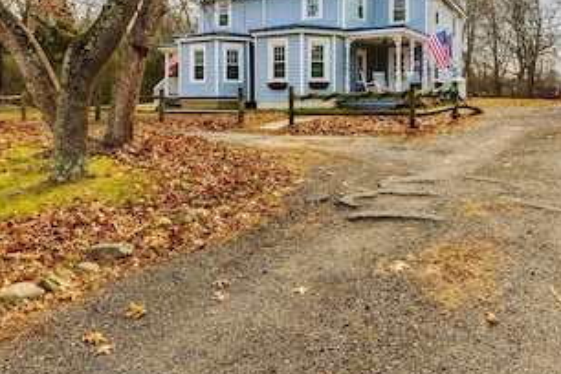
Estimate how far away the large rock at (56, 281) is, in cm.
468.0
